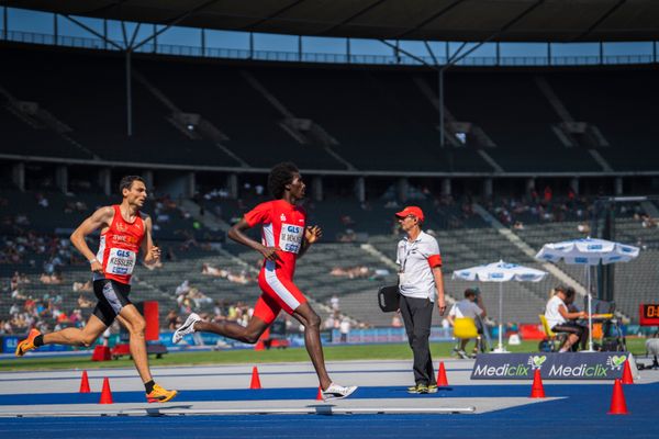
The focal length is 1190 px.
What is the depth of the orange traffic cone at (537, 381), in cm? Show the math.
Edges: (537, 368), (537, 398)
Physical span ≈ 31.6 cm
Span in the image = 398 − 368 = 30 px
Distance = focal length × physical span / span in the image = 1190 × 31.6 / 30 = 1253.5 cm
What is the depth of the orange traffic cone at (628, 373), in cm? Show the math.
Edges: (627, 359), (627, 384)
Physical span ≈ 32.1 cm
Span in the image = 384 − 359 = 25 px
Distance = focal length × physical span / span in the image = 1190 × 32.1 / 25 = 1528.0 cm
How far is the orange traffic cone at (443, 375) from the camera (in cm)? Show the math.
Edges: (440, 361), (445, 386)
Physical span ≈ 33.5 cm
Span in the image = √((445 − 440)² + (386 − 361)²) = 25 px
Distance = focal length × physical span / span in the image = 1190 × 33.5 / 25 = 1594.6 cm
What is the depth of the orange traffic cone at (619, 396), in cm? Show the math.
Edges: (617, 378), (617, 414)
Physical span ≈ 31.1 cm
Span in the image = 414 − 378 = 36 px
Distance = focal length × physical span / span in the image = 1190 × 31.1 / 36 = 1028.0 cm
